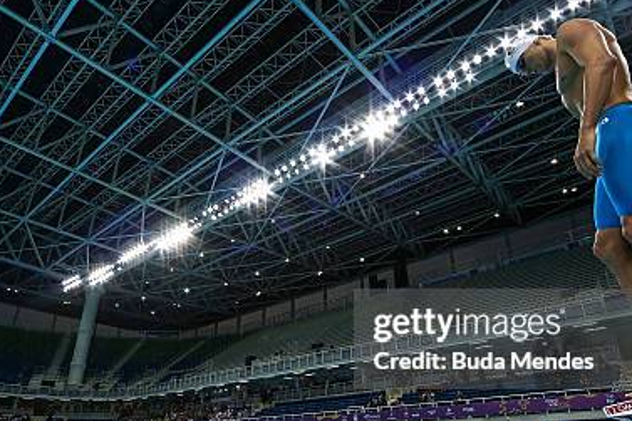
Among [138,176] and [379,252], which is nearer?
[138,176]

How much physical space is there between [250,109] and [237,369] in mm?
17451

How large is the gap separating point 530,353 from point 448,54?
39.1 ft

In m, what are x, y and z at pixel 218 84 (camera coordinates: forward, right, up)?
(16.37, -3.49, 4.40)

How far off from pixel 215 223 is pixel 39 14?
484 inches

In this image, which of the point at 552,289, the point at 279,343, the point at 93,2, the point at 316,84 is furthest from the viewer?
the point at 279,343

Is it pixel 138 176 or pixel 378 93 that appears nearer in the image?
pixel 378 93

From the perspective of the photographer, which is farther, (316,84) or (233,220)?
(233,220)

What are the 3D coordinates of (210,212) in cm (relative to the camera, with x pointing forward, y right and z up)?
(2083, -485, -8)

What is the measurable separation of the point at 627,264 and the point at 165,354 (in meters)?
40.8

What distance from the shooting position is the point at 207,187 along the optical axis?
22.1 metres

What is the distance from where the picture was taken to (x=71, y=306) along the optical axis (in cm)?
3724

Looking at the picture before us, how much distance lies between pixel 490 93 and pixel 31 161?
18.9m

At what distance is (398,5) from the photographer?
13946 millimetres

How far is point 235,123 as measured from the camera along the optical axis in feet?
59.1

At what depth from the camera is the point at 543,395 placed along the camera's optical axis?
15.8 metres

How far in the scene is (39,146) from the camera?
17.9 meters

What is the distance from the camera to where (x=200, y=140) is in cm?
1900

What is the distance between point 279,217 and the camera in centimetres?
2320

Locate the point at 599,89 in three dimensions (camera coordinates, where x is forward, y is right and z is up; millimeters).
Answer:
(2202, 1197, 515)

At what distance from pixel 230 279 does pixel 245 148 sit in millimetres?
15118

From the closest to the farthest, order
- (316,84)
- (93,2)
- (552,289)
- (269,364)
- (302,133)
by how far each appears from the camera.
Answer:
(93,2) < (316,84) < (302,133) < (552,289) < (269,364)

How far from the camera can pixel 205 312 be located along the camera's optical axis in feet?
128
